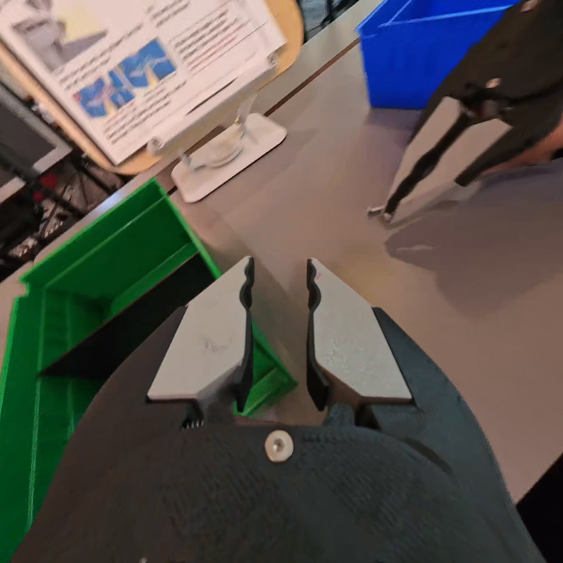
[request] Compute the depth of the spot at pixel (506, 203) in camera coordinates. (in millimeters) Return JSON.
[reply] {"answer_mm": 239}
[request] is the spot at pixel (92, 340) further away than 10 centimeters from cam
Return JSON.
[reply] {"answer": true}
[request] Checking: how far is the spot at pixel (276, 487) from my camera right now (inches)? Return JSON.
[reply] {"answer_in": 1.7}
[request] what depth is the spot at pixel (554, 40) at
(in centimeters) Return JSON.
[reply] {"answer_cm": 13.8}
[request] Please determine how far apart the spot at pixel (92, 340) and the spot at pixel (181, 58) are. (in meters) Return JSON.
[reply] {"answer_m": 0.353}
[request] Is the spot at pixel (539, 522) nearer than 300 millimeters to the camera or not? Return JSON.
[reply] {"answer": true}
